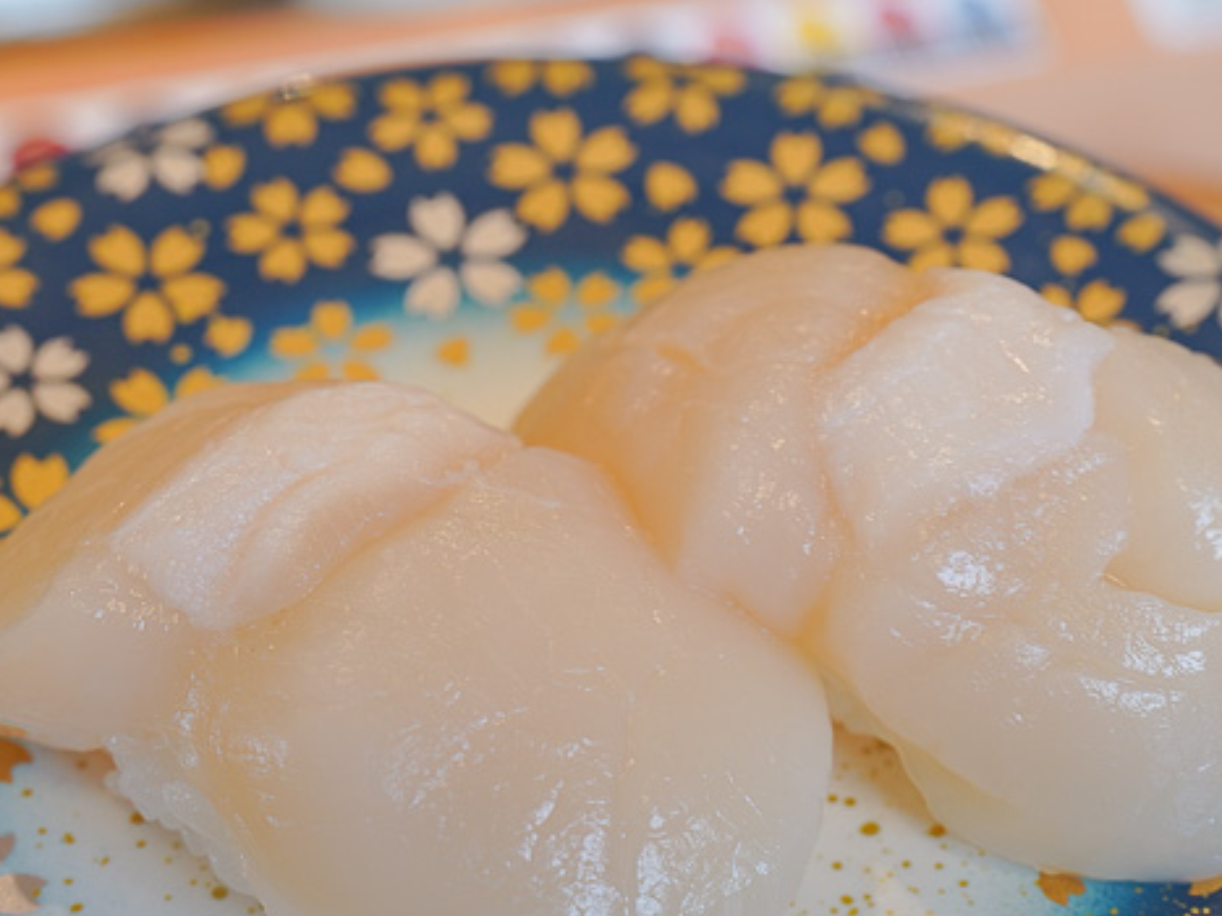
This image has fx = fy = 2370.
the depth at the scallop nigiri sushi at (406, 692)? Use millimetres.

163mm

